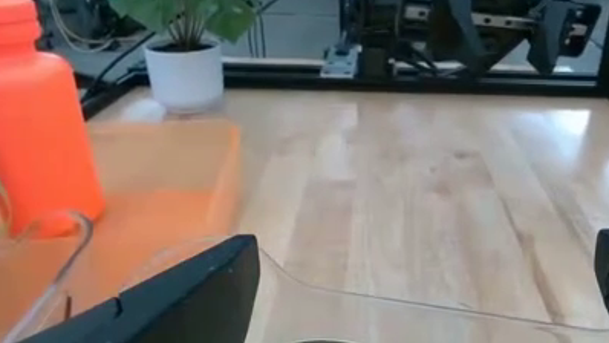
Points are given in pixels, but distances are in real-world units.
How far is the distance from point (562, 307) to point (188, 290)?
1.041 ft

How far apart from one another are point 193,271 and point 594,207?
1.456 ft

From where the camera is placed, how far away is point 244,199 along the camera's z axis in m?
0.476

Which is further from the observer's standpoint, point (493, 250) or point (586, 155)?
point (586, 155)

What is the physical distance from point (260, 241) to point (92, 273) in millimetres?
123

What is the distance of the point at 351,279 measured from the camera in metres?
0.364

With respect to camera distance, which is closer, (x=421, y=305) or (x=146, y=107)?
(x=421, y=305)

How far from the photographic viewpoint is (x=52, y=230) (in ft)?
1.384

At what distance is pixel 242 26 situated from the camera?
0.594 m

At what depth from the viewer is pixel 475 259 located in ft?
1.224

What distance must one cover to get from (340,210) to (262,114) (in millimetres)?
265

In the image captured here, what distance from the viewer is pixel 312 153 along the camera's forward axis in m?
0.559

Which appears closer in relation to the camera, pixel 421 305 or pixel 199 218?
pixel 421 305

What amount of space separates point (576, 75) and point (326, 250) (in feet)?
1.828

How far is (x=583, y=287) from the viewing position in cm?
33.5

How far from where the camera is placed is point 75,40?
4.294 metres

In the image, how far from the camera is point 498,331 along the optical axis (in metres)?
0.308

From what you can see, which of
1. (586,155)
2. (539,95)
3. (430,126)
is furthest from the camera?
(539,95)

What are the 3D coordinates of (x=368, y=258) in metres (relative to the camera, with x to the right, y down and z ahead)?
(0.050, 0.067, 0.385)

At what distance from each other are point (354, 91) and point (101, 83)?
348 mm

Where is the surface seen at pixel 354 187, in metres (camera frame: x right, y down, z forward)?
(0.050, 0.016, 0.486)

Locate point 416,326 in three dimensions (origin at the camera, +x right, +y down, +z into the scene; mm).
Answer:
(73, 101, 317)

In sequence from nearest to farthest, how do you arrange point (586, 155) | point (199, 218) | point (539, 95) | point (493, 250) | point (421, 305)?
point (421, 305) → point (493, 250) → point (199, 218) → point (586, 155) → point (539, 95)
